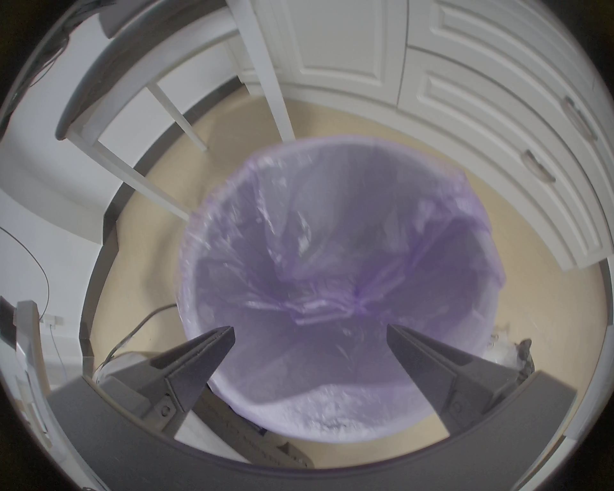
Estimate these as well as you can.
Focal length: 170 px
A string stretched from the spot at (169, 157) to the spot at (192, 198) would measure forty-nine centimetres.
The z-distance from the camera to the spot at (173, 184) is fifty-five centimetres.
Ranking the spot at (209, 315) and the spot at (169, 157) by depth, the farther comes out as the spot at (169, 157).
Along the camera's viewing axis, the spot at (363, 159) is twelve centimetres out.
The distance between the lens and the spot at (271, 184) is fourteen centimetres.
Going straight from the spot at (363, 159) to the spot at (224, 188) covers twelve centimetres.
